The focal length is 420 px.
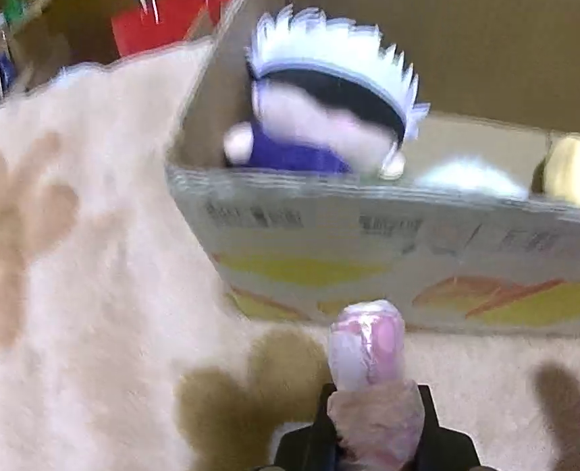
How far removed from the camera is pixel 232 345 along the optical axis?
0.19 m

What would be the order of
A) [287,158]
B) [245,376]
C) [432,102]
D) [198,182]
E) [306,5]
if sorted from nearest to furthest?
[198,182]
[287,158]
[245,376]
[306,5]
[432,102]

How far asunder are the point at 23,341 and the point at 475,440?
0.798 feet

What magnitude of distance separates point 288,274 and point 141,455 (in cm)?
11.2

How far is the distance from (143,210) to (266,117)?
0.347ft

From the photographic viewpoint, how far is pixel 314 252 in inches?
5.29

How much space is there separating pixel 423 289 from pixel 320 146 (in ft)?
0.22

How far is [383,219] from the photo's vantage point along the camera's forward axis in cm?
11.2

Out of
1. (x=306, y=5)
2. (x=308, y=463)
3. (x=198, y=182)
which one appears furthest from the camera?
(x=306, y=5)

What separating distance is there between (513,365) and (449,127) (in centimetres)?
15.2

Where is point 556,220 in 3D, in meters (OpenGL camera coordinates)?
(0.071, 0.006, -0.096)

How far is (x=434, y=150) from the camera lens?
0.782ft

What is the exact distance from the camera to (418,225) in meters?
0.11

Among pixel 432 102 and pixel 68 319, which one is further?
pixel 432 102

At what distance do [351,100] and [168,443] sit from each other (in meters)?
0.17

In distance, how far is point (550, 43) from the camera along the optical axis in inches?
7.31

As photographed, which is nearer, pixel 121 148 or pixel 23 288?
pixel 23 288

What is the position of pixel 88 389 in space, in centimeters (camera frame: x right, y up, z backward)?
(-10.6, -7.1, -18.3)

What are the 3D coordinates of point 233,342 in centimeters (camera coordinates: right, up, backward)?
(-2.8, -5.0, -19.2)

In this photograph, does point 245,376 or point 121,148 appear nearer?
point 245,376

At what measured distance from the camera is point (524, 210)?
96mm

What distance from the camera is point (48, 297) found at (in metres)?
0.21

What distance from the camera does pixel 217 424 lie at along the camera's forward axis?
0.568 feet
